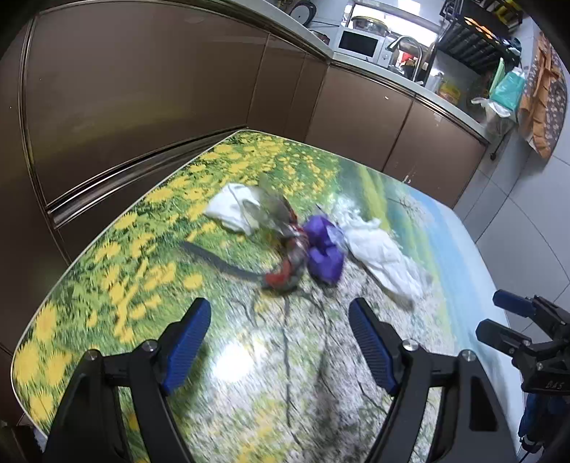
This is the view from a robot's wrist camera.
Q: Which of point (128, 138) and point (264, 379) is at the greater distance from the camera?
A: point (128, 138)
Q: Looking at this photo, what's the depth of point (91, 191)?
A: 26.1 cm
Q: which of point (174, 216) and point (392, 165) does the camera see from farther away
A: point (392, 165)
